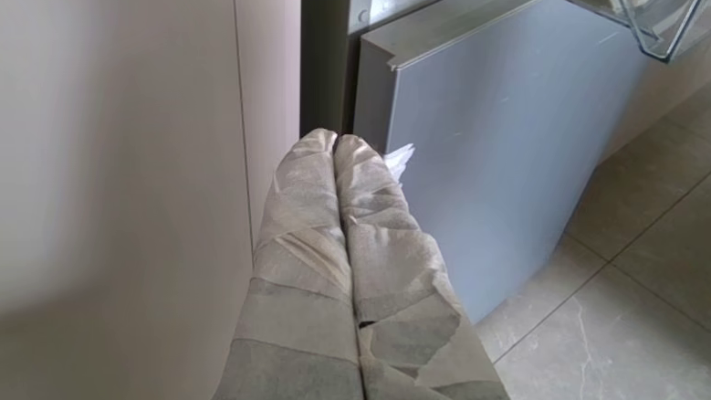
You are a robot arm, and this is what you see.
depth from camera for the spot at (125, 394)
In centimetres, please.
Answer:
65.5
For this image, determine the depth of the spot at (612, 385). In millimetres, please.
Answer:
1215
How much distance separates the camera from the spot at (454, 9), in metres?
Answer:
0.584
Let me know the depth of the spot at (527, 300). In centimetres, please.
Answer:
133.0
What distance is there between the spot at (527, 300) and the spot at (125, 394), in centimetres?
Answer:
91.6
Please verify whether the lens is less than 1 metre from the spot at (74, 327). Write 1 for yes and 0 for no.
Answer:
1
